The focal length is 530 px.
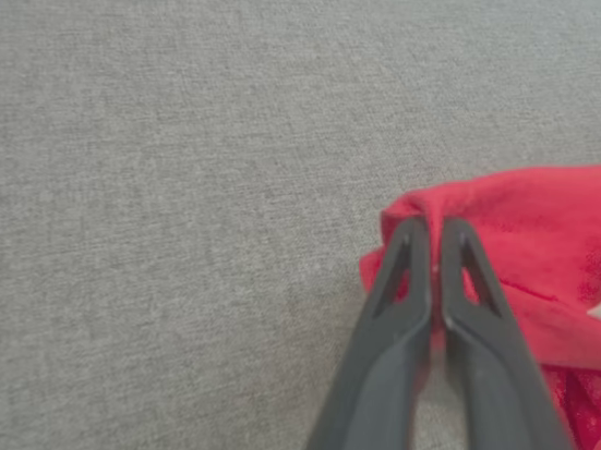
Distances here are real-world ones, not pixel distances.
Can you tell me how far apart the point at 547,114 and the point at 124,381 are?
19.6 centimetres

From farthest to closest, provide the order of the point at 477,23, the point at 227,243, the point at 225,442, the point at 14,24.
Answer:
the point at 477,23 → the point at 14,24 → the point at 227,243 → the point at 225,442

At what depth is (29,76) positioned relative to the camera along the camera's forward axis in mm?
202

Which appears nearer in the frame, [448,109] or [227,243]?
[227,243]

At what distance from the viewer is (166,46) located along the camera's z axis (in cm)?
21.9

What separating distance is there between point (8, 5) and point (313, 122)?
118mm

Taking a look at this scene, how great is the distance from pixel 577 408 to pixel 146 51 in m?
0.197

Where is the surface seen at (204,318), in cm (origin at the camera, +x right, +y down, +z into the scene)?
(-2.5, 2.6, 16.3)

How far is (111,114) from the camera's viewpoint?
0.197 meters

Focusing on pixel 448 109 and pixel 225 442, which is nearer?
pixel 225 442

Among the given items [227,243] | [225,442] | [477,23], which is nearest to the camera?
[225,442]

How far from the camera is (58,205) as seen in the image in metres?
0.177

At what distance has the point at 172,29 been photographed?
8.82 inches

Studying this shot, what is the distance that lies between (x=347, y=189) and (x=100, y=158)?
0.077 metres

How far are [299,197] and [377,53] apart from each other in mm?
88

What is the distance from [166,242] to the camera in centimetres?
17.4

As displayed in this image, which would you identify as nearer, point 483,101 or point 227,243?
point 227,243

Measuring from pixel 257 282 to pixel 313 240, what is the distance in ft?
0.074

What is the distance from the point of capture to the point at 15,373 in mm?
152

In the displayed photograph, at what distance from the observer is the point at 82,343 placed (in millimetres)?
157

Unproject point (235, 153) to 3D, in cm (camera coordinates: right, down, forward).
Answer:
(-2.1, -2.5, 19.4)

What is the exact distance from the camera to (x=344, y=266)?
17.5cm

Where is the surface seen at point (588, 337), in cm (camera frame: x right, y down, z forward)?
(7.7, 3.2, 13.4)
